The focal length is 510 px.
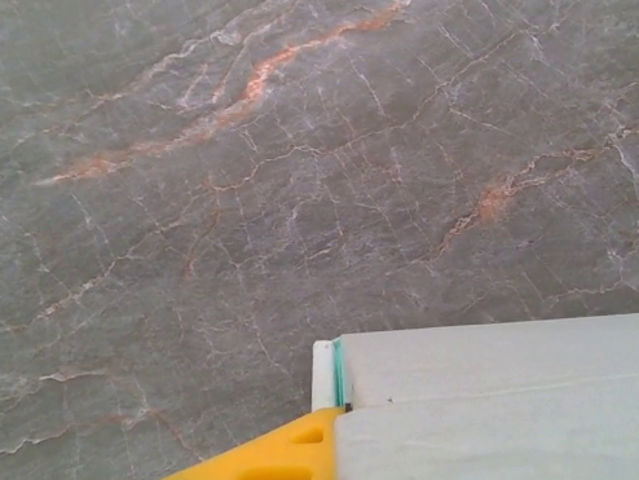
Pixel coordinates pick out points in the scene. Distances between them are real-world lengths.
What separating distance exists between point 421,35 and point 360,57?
30mm

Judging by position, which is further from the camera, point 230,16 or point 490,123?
point 230,16

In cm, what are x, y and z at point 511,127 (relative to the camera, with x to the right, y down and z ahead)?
(8.3, -4.8, 21.4)

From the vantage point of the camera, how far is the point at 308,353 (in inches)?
7.48

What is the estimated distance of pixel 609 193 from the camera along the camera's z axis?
0.669 ft

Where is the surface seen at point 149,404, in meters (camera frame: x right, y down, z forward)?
(-0.061, 0.060, 0.187)

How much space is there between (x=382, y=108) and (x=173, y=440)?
15.5 cm

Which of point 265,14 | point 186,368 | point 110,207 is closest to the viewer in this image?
point 186,368

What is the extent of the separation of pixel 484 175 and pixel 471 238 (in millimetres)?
29

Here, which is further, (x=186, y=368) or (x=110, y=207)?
(x=110, y=207)

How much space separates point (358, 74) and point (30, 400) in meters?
0.183

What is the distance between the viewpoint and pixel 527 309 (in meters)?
0.191

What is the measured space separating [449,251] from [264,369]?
85 mm

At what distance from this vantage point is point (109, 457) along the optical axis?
18.2 cm

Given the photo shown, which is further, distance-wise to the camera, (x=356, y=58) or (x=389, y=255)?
(x=356, y=58)

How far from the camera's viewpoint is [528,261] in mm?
197

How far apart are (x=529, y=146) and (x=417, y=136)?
48mm

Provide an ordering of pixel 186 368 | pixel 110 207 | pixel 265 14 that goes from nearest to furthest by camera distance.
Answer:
1. pixel 186 368
2. pixel 110 207
3. pixel 265 14

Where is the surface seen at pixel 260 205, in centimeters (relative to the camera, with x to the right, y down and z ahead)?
(-2.3, -1.4, 20.8)

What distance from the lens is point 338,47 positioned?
230 mm

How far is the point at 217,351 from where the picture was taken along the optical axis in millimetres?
192

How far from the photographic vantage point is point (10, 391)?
0.624 feet

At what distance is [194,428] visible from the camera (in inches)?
7.23
